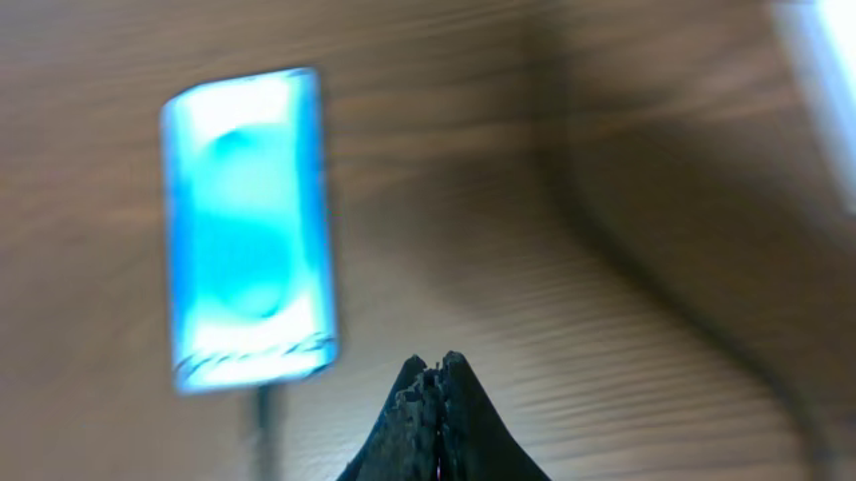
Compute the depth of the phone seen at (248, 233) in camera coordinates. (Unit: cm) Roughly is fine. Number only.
22

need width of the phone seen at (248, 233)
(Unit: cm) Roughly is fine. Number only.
9

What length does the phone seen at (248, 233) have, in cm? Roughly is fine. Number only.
16

